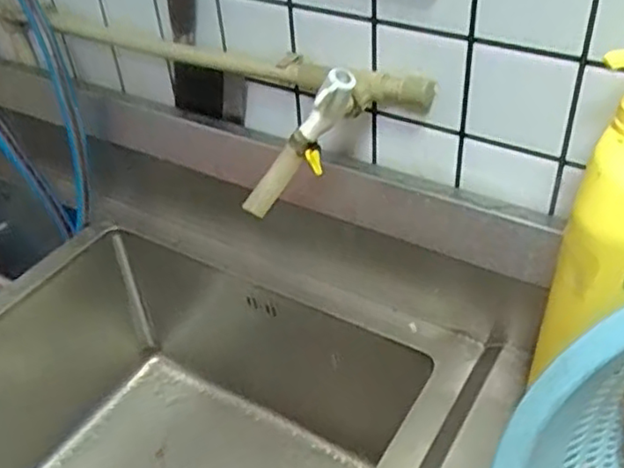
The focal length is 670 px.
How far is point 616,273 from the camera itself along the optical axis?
46.0 centimetres

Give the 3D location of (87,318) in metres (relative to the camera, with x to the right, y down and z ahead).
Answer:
(-0.333, 0.126, 0.991)

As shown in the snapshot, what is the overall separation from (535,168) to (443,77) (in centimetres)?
12.5

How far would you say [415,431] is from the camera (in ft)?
2.200

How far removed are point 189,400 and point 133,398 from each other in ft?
0.289

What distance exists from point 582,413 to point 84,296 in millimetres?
729

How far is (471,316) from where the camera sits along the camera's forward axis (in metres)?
0.737

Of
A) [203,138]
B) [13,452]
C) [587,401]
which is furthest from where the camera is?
[13,452]

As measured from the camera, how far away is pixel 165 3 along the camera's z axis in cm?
83.5

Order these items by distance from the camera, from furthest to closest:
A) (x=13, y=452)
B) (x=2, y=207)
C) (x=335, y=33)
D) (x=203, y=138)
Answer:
(x=2, y=207), (x=13, y=452), (x=203, y=138), (x=335, y=33)

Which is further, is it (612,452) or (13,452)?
(13,452)

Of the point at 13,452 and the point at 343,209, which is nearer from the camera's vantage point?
the point at 343,209

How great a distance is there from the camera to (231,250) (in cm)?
90.7

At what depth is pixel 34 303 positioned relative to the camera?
912mm

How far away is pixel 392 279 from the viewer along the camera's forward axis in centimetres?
77.9

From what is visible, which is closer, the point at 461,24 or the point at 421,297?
the point at 461,24

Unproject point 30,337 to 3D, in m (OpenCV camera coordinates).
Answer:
(-0.402, 0.148, 0.954)

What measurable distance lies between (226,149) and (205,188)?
0.220ft

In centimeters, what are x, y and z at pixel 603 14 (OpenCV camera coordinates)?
(23.2, -17.5, 53.2)

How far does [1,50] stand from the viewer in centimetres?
106.0

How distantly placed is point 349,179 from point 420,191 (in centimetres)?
7.8

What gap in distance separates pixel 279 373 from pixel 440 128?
0.584 m

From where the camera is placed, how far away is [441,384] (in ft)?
2.300
